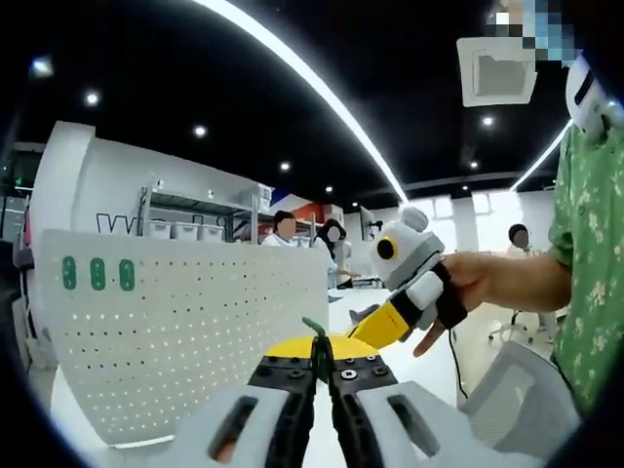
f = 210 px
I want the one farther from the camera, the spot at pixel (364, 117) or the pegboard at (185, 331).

The spot at pixel (364, 117)

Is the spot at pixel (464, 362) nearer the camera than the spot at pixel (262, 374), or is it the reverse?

The spot at pixel (262, 374)

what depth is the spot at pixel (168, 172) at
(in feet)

7.1 ft

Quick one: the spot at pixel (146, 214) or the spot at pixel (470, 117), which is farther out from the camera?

The spot at pixel (470, 117)

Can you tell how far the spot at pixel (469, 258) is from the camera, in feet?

0.6 ft

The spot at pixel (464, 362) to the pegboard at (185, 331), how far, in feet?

6.9 ft

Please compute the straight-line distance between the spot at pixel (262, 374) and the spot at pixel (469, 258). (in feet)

0.8 ft

